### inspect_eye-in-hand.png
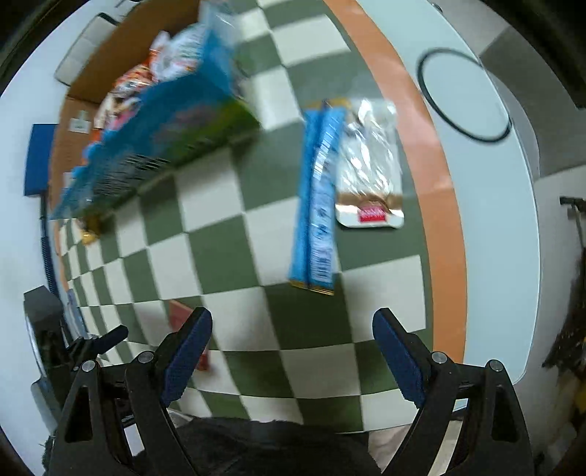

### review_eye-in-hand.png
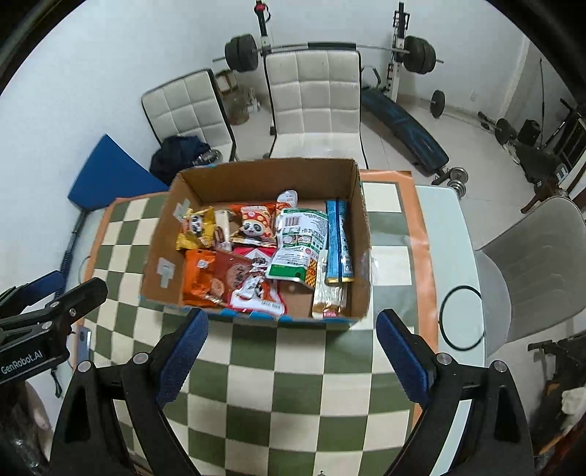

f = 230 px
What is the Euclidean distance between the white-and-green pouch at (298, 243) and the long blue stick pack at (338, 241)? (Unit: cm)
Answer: 6.4 cm
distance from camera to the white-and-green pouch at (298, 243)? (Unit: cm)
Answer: 35.8 cm
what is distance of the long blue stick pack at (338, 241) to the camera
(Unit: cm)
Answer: 35.7 cm
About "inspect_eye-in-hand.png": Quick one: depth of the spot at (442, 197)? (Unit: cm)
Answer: 16.4 cm
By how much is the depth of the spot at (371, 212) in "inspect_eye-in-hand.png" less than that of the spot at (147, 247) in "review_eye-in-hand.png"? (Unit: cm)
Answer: 26.8 cm
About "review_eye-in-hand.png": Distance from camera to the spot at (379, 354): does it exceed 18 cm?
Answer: yes
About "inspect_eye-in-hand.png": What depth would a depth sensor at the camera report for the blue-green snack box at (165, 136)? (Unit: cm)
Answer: 14.6 cm
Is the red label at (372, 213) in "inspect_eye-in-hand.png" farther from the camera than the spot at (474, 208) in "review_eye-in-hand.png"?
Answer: no
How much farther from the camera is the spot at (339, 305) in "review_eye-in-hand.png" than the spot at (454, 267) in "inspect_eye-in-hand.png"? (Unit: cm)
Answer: 17.1 cm
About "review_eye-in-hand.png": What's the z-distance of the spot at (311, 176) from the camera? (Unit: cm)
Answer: 37.6 cm
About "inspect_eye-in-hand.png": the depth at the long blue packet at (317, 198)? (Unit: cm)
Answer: 19.3 cm
